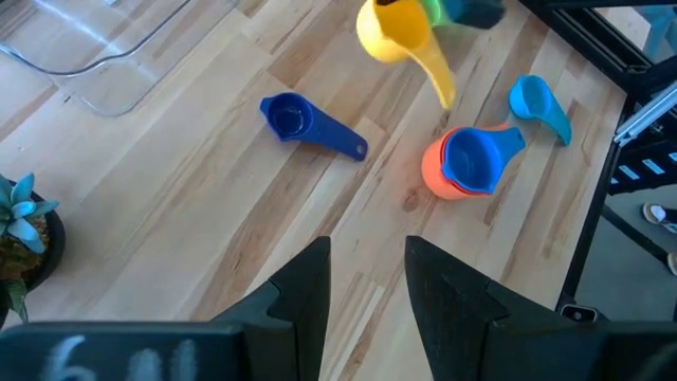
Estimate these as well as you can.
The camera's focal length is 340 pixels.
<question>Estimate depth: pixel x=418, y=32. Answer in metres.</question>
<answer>around 0.329 metres</answer>
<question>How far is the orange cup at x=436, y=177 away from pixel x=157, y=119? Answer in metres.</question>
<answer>around 0.312 metres</answer>
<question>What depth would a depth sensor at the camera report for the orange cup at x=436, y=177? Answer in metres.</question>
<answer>around 0.393 metres</answer>
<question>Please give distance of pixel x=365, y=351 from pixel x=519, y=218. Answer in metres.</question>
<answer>around 0.278 metres</answer>
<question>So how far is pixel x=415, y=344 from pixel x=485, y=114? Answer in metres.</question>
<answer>around 0.327 metres</answer>
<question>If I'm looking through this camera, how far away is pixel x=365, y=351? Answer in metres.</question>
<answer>around 0.376 metres</answer>
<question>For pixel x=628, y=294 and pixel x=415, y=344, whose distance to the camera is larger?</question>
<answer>pixel x=628, y=294</answer>
